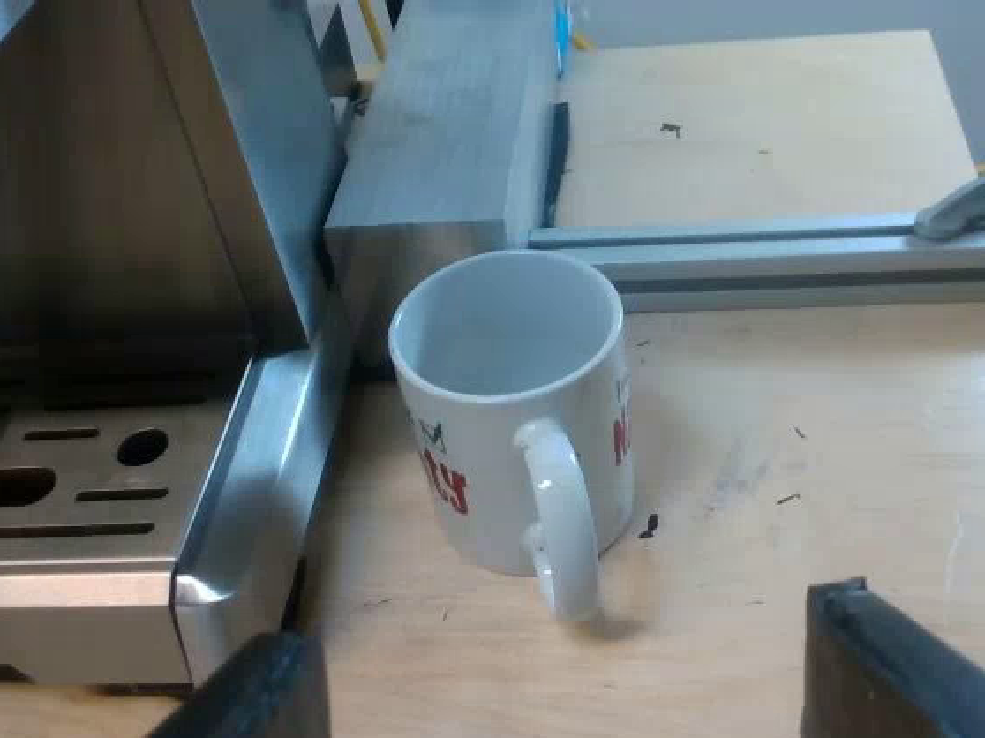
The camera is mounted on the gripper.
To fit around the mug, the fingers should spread 7.7 centimetres.
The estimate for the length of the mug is 12.2 centimetres.
